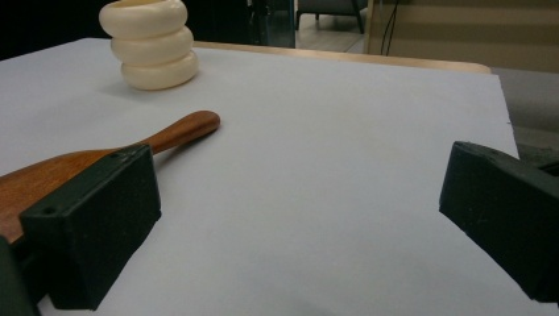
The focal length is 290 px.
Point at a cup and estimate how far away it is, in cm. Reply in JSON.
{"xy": [150, 44], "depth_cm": 34.1}
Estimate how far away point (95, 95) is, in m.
0.377
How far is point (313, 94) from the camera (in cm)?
33.4
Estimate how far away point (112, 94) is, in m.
0.376
